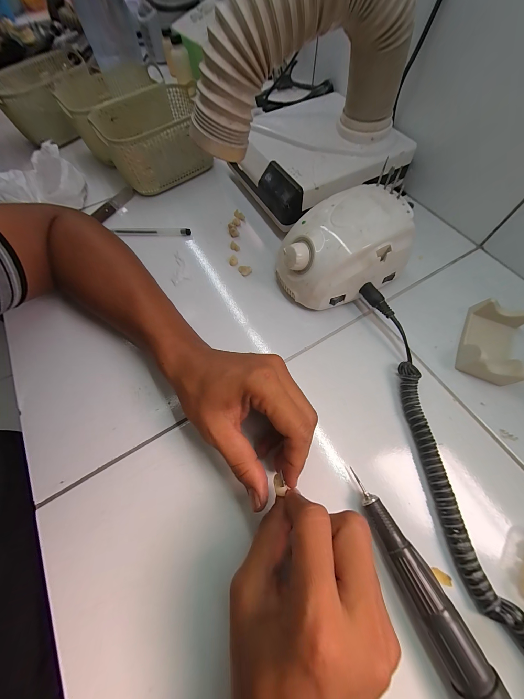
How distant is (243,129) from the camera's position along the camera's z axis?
0.251 m

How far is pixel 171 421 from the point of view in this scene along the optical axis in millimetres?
251

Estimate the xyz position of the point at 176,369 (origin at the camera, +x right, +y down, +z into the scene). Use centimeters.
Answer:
(-7.4, 1.8, 21.1)

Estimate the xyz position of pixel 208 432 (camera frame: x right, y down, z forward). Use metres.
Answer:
(-0.043, 0.066, 0.192)

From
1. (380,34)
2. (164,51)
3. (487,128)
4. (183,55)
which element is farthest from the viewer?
(164,51)

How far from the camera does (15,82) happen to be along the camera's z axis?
524 millimetres

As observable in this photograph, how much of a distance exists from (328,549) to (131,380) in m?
0.246

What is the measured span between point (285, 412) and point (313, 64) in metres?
0.558

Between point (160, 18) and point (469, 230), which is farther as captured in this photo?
point (160, 18)

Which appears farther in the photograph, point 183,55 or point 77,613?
point 183,55

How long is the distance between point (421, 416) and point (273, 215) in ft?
1.006

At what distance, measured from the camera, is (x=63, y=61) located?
19.81 inches

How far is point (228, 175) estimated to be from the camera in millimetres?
432

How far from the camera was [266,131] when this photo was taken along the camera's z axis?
353 millimetres

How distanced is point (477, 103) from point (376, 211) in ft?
0.794

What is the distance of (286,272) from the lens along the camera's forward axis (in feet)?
0.953

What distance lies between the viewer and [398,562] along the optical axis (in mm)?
182

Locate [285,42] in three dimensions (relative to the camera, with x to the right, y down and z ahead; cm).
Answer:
(1.9, -25.6, 20.2)

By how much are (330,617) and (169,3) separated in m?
1.057

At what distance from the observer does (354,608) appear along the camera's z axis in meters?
0.124

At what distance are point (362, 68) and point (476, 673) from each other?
50.7 cm

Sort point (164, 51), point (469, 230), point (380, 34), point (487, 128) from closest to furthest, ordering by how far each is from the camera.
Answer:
point (380, 34) → point (487, 128) → point (469, 230) → point (164, 51)

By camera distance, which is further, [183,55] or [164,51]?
[164,51]
